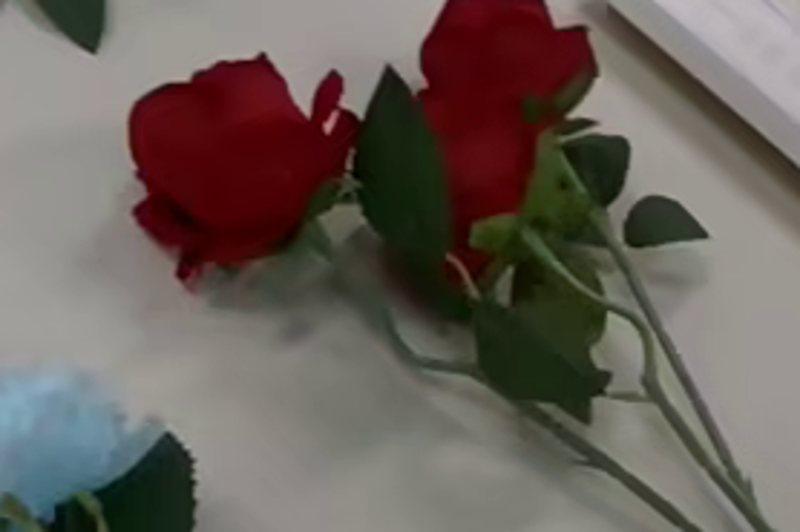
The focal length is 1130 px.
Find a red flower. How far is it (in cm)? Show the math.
Position in the image: (231, 159)
Edges: (148, 194), (353, 117)
Size in the image = sqrt((353 - 148)^2 + (194 - 117)^2) = 219 px
True size: about 7.8 cm
Distance from the camera = focal length * true size / size in the image = 1130 * 7.8 / 219 = 40.2 cm
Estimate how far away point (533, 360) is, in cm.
39.9
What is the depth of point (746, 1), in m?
0.789
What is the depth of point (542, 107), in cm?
49.4
